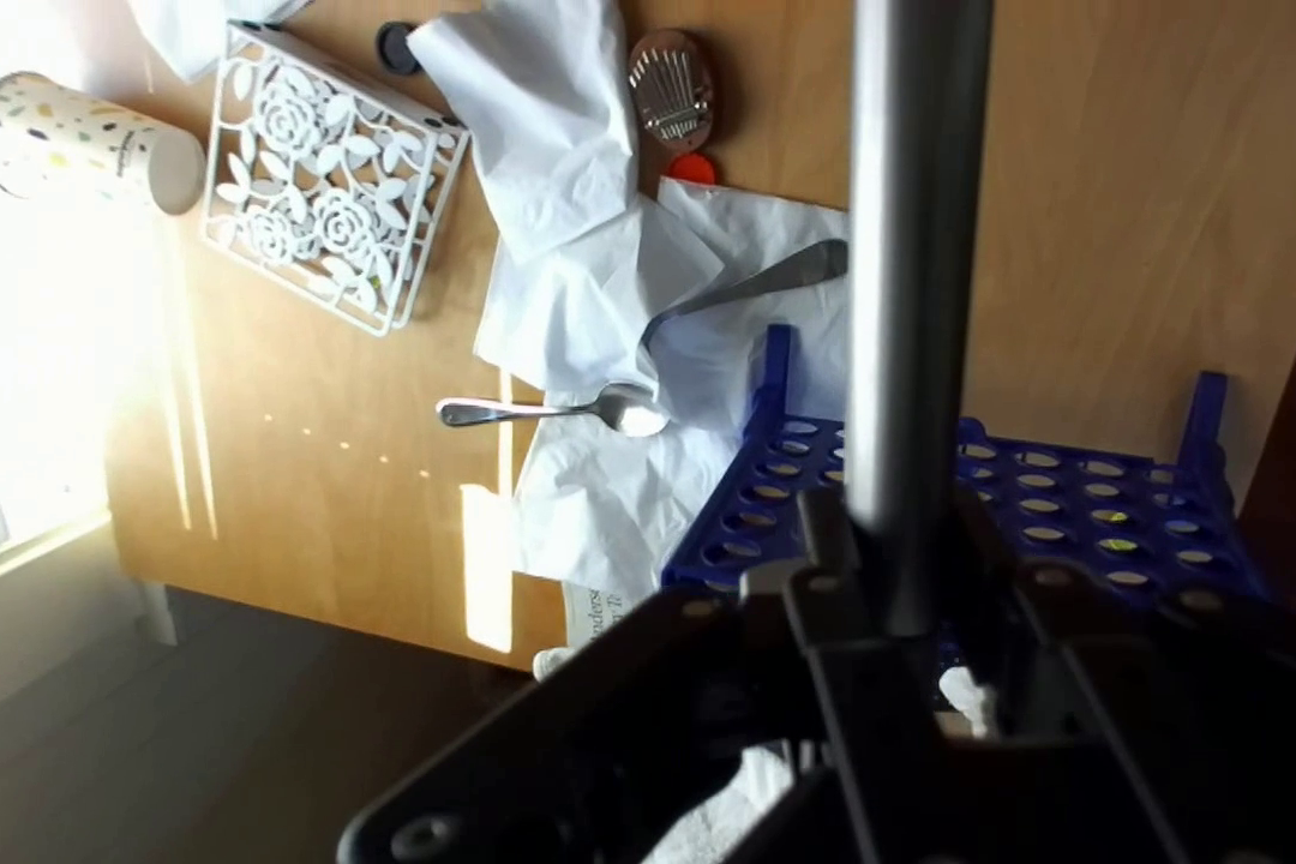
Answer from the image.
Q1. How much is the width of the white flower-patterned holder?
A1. 16.0 centimeters

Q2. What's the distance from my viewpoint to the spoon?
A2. 62.0 centimeters

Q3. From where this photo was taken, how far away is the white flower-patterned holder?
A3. 59.7 centimeters

